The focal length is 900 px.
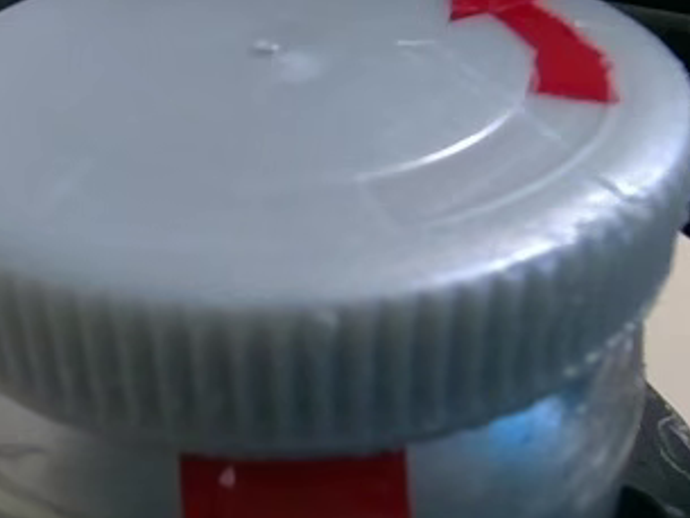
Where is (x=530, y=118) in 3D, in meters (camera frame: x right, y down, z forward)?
(0.013, -0.010, 0.066)

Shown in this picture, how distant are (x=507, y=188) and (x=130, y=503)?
0.033m

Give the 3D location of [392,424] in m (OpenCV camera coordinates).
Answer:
(0.003, 0.010, 0.057)

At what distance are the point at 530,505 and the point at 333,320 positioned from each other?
2.5cm

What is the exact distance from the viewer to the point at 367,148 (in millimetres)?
62

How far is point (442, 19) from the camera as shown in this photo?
79 mm

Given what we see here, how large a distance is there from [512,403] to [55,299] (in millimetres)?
30

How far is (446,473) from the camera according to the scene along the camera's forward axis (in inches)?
2.44

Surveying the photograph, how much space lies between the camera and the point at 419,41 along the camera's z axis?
0.075m

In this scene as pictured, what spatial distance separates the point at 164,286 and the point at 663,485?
0.051 meters

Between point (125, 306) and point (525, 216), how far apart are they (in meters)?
0.025

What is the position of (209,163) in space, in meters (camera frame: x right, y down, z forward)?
(-0.009, -0.006, 0.060)

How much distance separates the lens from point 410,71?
7.1cm

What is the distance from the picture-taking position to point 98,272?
0.052 metres

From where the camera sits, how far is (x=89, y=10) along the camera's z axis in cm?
8.0

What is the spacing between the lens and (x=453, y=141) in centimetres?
6.3

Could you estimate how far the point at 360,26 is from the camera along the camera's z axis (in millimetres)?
77
